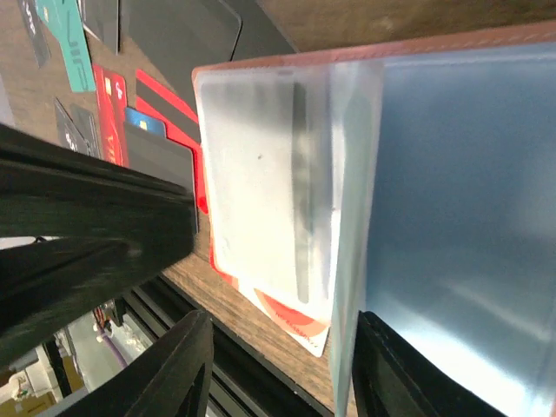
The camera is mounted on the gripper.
Query: Is the blue card @ 135,117 to the gripper's left or to its right?
Result: left
Query: How far ahead, along the approach direction, is the blue card @ 135,117 from the gripper fingers in centimetres? Leave out the unit.
Result: 15.2
Query: The gripper must shift which way to line up with the large red VIP card @ 110,95, left or right?
Result: left
Query: the black card @ 31,22 or the dark card @ 70,138 closer to fingers
Result: dark card
Query: What's the along-axis gap between the gripper tips and the large red VIP card @ 110,95 in centimetres? Leave out the unit.
Result: 17.8
